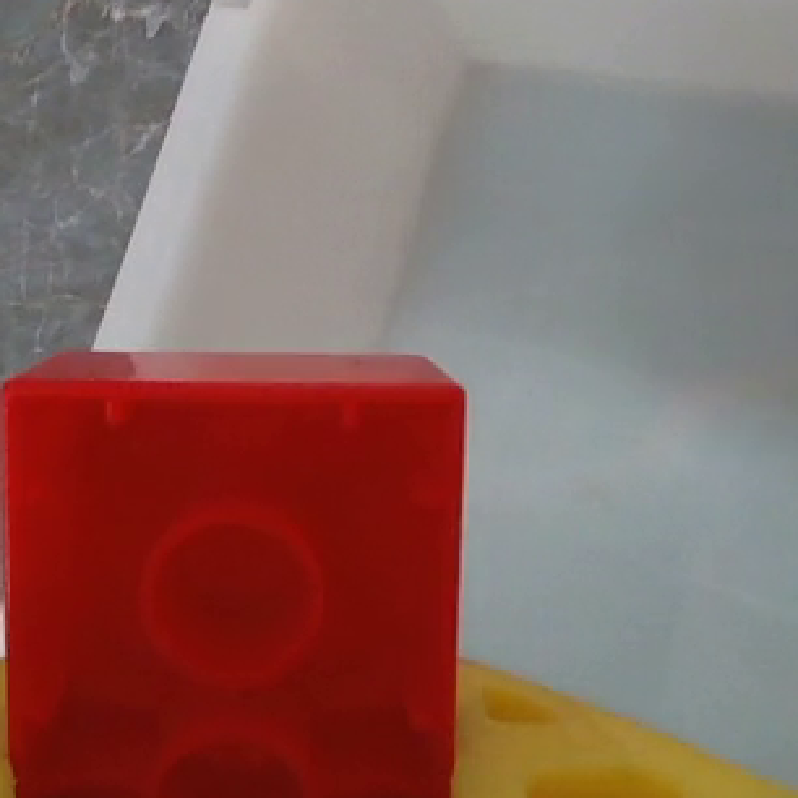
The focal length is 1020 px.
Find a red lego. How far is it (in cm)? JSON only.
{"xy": [236, 611], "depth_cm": 6.9}
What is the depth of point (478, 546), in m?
0.194
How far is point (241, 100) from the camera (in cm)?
15.0
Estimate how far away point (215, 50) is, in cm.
15.2
